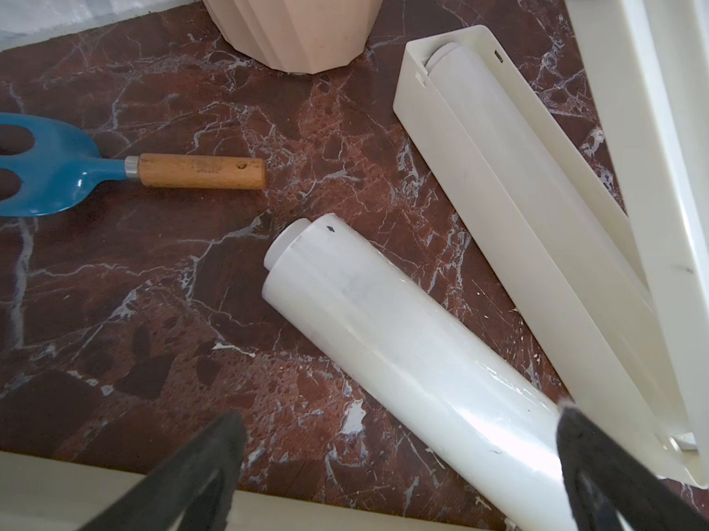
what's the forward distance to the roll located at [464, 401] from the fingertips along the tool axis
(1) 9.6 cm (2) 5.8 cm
2
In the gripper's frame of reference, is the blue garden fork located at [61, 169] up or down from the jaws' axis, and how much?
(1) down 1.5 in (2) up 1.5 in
2
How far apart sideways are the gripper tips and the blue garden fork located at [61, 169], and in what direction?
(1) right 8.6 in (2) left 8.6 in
2
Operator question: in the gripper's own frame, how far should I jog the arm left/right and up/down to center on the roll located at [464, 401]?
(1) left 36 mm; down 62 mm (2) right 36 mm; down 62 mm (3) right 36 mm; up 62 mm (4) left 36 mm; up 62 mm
2
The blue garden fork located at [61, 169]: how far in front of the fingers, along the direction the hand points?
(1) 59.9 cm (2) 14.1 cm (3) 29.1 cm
2
